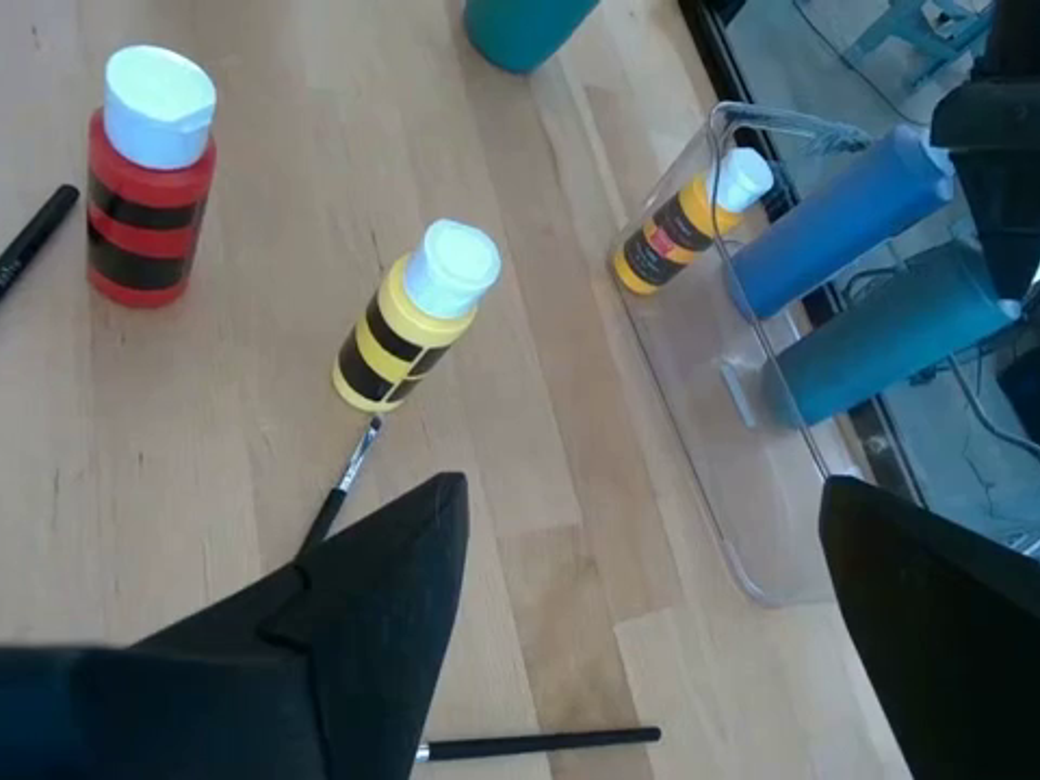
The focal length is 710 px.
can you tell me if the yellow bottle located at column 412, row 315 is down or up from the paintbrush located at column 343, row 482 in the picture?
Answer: up
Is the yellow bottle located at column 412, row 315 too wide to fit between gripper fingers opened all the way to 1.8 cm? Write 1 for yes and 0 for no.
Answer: 1
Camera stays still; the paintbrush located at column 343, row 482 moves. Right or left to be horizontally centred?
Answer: right
